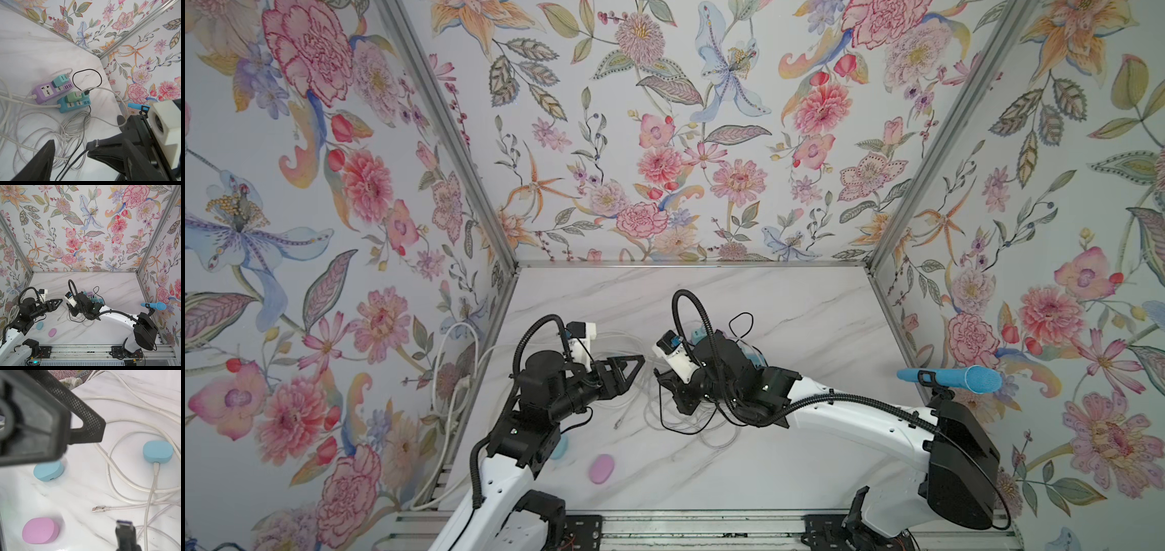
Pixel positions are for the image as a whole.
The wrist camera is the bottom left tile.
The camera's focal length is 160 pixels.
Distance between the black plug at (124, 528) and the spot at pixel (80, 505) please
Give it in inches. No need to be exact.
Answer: 9 in
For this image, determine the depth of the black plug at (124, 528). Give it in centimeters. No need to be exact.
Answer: 9 cm
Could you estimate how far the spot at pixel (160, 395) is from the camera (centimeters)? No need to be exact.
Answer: 40 cm
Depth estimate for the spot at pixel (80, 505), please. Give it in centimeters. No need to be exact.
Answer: 32 cm
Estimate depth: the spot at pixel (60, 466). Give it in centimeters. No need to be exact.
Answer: 36 cm
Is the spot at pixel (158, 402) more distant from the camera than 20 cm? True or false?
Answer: true
